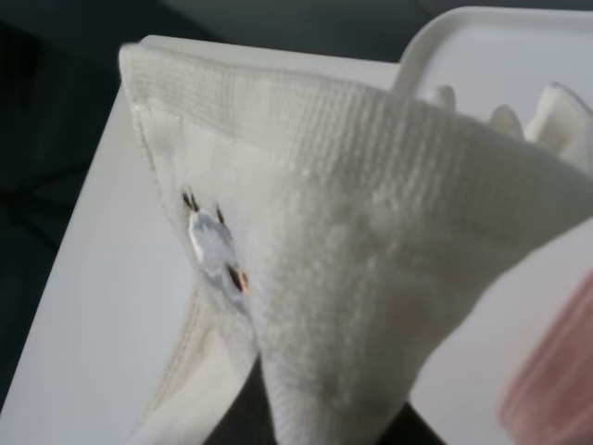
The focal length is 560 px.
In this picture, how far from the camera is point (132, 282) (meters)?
approximately 0.512 m

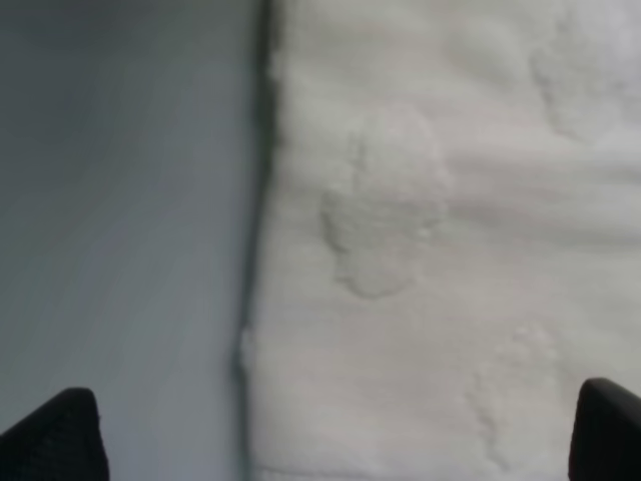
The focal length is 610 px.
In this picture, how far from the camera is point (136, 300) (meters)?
approximately 0.168 m

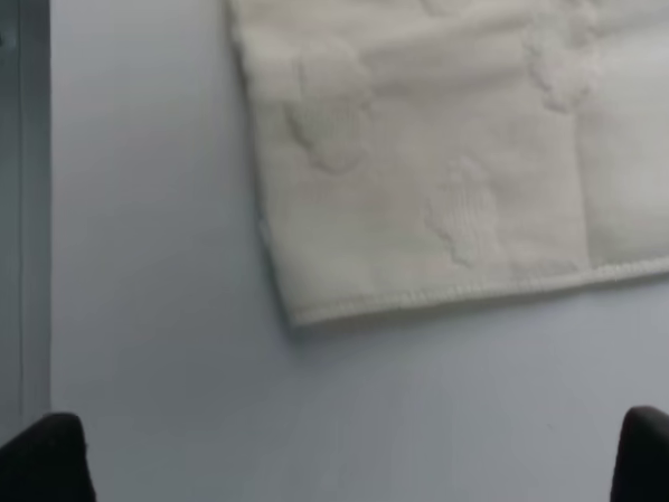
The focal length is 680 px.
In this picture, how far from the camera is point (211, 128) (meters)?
approximately 0.265 m

